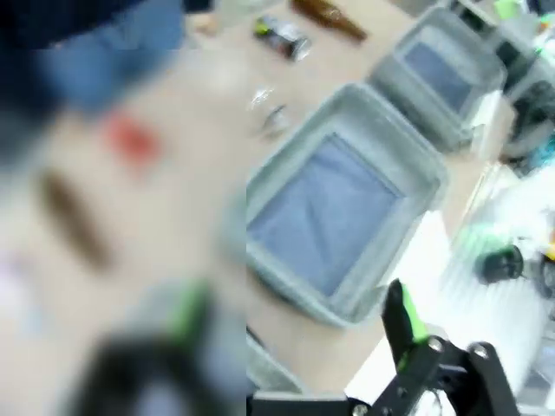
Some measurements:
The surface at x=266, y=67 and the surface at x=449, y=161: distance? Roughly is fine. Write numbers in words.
Three hundred fifty-six millimetres
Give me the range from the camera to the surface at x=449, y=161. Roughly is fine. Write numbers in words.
Four hundred ninety-six millimetres
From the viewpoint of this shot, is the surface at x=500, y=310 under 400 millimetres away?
No
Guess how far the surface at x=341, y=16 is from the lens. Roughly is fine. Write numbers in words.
Five hundred twenty-six millimetres
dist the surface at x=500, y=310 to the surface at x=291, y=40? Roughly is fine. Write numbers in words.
Seven hundred forty-four millimetres
